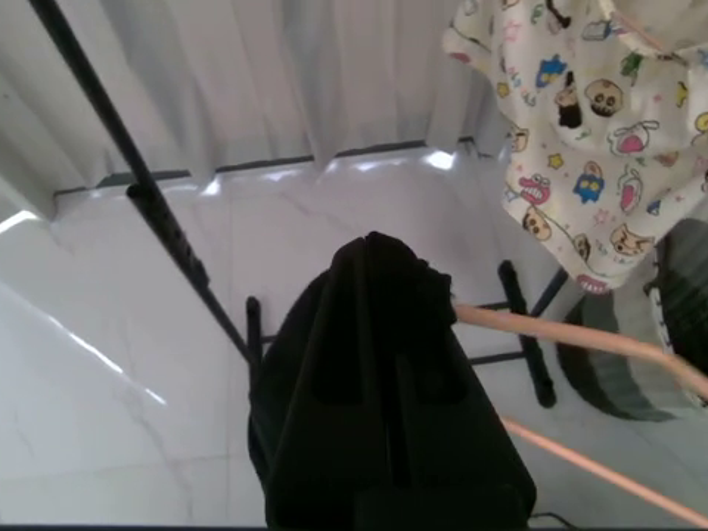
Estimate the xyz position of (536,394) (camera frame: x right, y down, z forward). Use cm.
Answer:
(45.1, 32.2, 121.3)

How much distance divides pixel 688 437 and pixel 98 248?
1.671 m

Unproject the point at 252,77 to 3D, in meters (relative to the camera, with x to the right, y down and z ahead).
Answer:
(-0.290, -0.540, 1.363)

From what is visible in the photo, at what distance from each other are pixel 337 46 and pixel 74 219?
39.03 inches

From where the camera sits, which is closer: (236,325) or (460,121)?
(236,325)

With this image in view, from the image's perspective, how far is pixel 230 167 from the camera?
5.181ft

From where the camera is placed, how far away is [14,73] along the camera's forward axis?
3.967 ft

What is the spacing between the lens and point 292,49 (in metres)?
1.250

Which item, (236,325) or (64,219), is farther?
(64,219)

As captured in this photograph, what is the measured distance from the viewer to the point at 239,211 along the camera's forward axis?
151.9cm

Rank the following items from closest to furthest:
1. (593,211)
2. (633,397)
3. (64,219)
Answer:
1. (593,211)
2. (633,397)
3. (64,219)

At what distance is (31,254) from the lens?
1444mm

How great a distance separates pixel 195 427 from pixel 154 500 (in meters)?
0.185

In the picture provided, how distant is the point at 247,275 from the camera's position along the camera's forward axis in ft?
4.619

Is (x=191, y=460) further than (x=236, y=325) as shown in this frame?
No

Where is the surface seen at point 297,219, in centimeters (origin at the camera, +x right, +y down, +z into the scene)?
(-17.9, -14.5, 150.0)

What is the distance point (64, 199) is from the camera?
154.3 centimetres

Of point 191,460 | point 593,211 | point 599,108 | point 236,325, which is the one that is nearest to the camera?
point 599,108

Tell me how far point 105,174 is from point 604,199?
1.466 metres

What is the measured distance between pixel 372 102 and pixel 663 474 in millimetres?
1229

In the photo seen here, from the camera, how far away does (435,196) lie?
153.0 centimetres

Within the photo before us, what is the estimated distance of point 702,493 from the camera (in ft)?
3.590

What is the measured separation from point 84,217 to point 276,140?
2.205 feet
